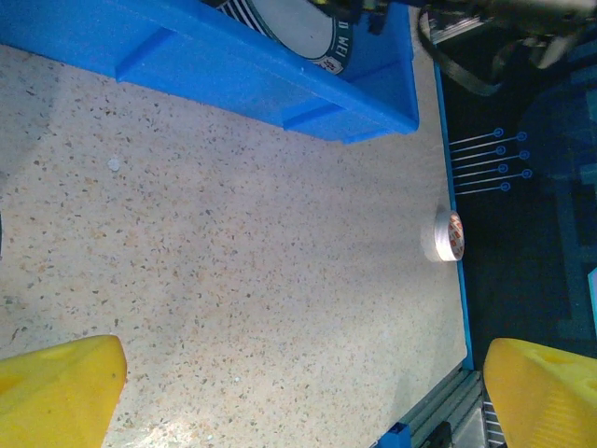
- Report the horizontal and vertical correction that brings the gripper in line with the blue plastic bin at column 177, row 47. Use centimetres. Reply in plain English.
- To line the gripper up with the blue plastic bin at column 177, row 47, it should move 6.6 centimetres to the left and 6.9 centimetres up.
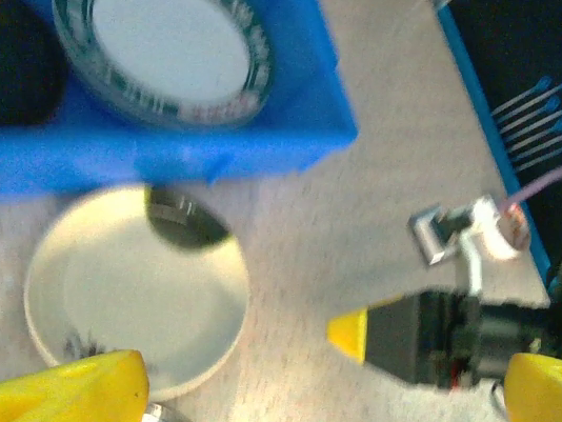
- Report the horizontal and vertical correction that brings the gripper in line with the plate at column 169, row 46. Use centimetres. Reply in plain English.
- To line the gripper up with the plate at column 169, row 46, it should move 13.8 centimetres to the left and 5.0 centimetres up.
